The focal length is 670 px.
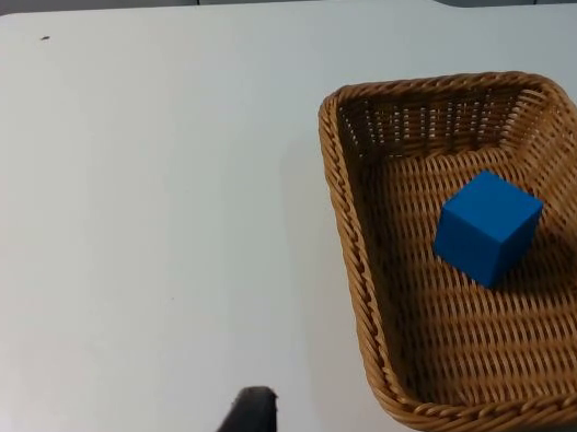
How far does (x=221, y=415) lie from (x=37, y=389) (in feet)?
0.405

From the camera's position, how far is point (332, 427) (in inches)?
16.45

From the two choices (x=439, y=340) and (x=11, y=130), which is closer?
(x=439, y=340)

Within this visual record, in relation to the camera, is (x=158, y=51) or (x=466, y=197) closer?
(x=466, y=197)

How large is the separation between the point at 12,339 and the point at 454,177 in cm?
35.7

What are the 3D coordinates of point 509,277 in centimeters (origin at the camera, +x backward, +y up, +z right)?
(-47.7, -4.4, 15.9)

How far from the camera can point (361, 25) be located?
72.9cm

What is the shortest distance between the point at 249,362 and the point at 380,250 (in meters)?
0.130

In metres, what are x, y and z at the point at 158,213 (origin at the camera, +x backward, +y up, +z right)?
(-0.549, 0.002, -0.105)

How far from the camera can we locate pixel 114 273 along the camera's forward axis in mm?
508

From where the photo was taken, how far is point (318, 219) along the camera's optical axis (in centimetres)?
53.9

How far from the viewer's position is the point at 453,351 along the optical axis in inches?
17.30

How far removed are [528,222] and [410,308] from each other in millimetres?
99

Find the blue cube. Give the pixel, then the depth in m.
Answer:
(487, 228), 0.441 m

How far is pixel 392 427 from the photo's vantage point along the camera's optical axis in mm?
416

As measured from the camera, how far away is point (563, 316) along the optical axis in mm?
454

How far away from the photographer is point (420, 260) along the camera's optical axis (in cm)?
49.4

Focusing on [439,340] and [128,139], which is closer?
[439,340]
